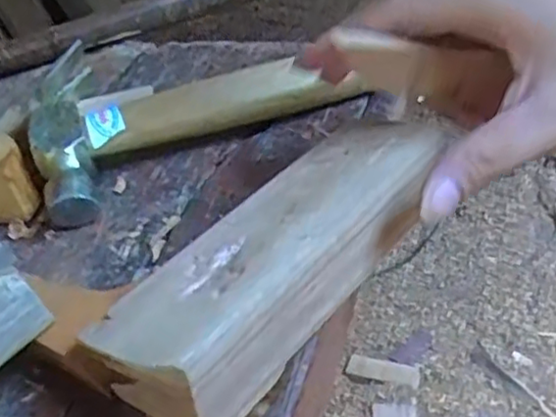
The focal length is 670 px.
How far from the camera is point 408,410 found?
1220 mm

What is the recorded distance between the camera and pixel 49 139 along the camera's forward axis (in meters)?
0.376

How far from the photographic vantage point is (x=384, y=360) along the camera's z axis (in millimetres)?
1347

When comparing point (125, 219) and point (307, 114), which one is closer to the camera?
point (125, 219)

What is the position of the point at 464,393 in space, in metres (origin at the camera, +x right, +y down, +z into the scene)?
(0.359, 0.356, 1.286)

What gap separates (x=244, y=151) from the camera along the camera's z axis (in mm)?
398

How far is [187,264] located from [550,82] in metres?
0.160

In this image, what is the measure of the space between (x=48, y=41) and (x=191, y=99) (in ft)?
0.651

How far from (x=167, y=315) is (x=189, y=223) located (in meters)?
0.114

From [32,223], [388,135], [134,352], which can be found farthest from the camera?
[32,223]

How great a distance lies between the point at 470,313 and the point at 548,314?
6.28 inches

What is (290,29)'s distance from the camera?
2.119 feet

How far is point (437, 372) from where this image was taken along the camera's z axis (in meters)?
1.331

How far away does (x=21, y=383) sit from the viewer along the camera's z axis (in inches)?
11.45

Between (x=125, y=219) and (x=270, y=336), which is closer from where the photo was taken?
(x=270, y=336)

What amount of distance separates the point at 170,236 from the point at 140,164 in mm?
73

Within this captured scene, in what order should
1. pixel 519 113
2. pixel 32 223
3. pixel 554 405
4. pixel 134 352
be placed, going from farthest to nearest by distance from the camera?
1. pixel 554 405
2. pixel 32 223
3. pixel 519 113
4. pixel 134 352

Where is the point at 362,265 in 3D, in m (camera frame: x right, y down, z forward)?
(0.034, 0.023, 0.272)

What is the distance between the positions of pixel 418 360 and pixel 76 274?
3.655 feet

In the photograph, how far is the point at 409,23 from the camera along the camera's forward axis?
0.290 m

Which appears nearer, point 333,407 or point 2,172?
point 2,172

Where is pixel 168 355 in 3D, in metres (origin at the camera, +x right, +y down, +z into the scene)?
(-0.036, 0.048, 0.219)

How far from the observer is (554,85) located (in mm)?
261
